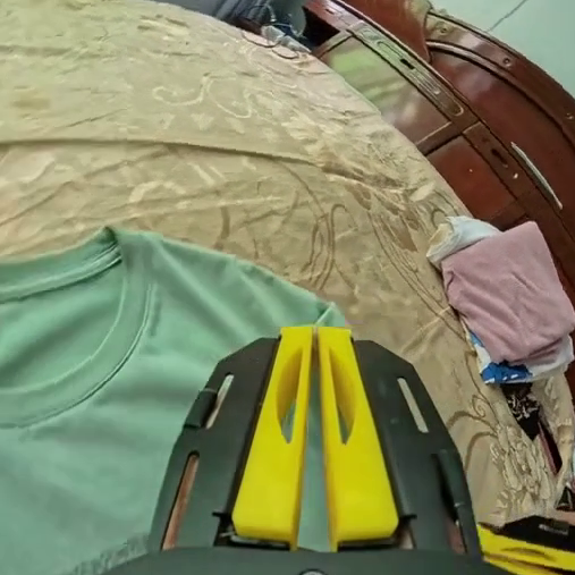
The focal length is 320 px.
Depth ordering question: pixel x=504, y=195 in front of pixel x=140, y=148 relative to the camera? No.
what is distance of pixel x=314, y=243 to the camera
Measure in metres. Seen from the camera, pixel x=314, y=243 lies at a depth of 0.413 m.
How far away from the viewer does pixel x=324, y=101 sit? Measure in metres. In this image, the depth of pixel x=324, y=101 is roughly 0.933 m.
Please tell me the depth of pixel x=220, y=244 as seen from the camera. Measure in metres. From where the picture was taken, pixel x=220, y=244 is about 0.310 m away.
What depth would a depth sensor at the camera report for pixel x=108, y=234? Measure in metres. The distance from the camera to pixel x=108, y=234 comes out to 0.238 m.
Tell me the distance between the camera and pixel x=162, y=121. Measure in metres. Pixel x=162, y=121 appears at a camera distance of 0.377 m.
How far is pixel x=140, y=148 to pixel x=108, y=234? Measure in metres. The real-world distance between pixel x=140, y=148 and pixel x=108, y=234 is approximately 0.142 m.
